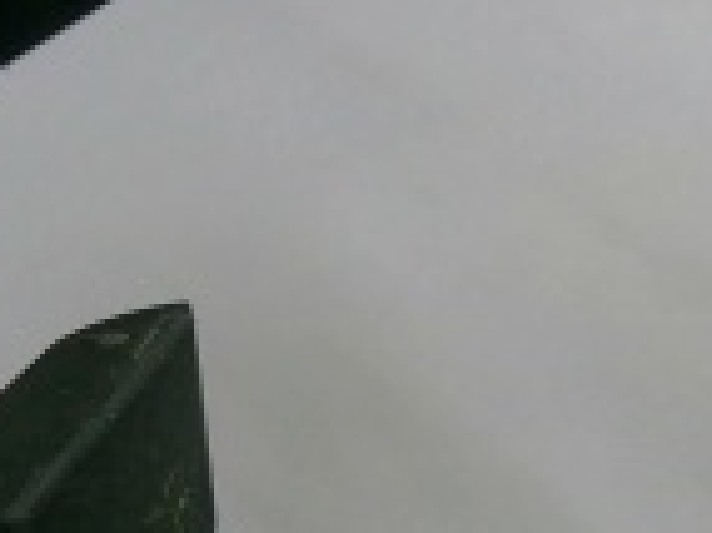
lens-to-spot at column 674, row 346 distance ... 0.311 m
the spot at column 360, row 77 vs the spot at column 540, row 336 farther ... The spot at column 360, row 77
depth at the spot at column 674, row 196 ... 0.353 m
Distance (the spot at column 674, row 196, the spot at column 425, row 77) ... 0.123 m
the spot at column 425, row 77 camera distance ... 0.434 m
